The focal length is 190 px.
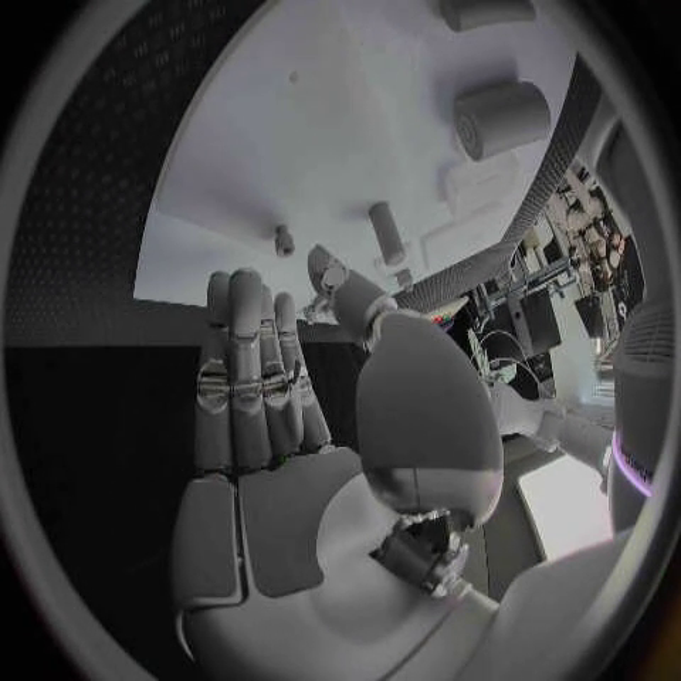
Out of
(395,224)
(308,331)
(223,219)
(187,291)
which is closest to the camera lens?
(223,219)

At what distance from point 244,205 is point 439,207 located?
17.5 cm

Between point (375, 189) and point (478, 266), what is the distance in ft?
1.36

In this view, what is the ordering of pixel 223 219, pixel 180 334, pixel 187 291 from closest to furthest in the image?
1. pixel 223 219
2. pixel 187 291
3. pixel 180 334

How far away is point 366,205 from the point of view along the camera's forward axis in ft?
0.42

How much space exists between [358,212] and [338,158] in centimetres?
4.8

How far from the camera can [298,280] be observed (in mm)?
201

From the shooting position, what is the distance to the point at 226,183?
76mm

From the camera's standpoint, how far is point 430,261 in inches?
10.65

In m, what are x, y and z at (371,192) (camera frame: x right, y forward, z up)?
(0.026, 0.118, 0.084)

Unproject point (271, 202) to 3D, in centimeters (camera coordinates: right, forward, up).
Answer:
(-3.8, 9.9, 6.6)

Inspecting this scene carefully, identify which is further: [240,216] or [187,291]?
[187,291]

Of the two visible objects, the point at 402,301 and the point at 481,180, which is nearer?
the point at 481,180

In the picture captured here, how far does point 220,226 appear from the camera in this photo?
0.10 metres

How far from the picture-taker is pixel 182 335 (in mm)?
221

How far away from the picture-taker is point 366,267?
0.23 metres

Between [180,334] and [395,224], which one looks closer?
[395,224]

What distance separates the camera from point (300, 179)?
0.09 m

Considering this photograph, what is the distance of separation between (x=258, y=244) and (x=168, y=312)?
14.5 cm

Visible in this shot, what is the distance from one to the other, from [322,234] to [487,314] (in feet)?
4.13

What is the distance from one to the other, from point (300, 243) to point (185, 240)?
0.09 meters

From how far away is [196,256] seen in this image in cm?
11.3

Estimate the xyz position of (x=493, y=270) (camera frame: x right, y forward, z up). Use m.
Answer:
(0.479, 0.443, 0.167)
